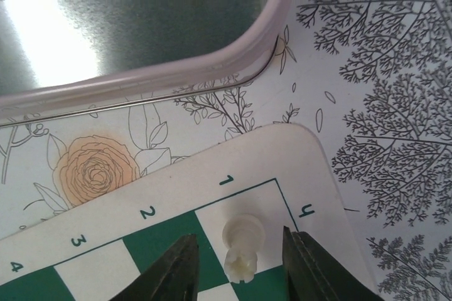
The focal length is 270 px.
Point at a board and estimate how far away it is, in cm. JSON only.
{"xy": [75, 257], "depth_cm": 12.4}
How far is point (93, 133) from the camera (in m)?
0.114
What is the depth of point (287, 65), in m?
0.103
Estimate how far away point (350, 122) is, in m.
0.105
